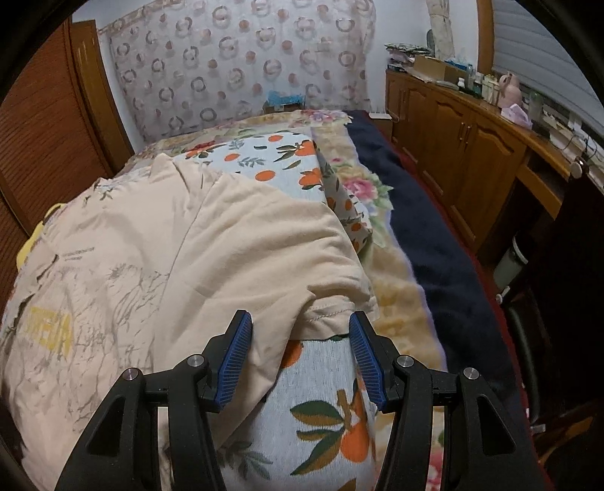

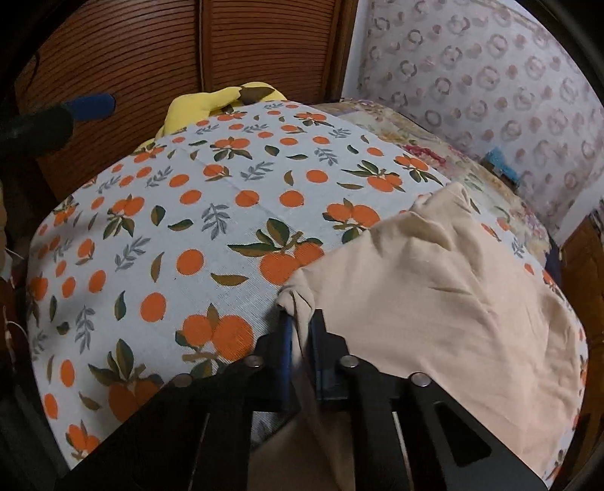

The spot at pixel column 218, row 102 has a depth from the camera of forty-four centimetres.
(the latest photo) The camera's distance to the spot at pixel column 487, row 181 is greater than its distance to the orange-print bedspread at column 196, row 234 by sixty-six centimetres.
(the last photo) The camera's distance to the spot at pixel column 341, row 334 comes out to twelve centimetres.
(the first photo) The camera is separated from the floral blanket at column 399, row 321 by forty-four centimetres.
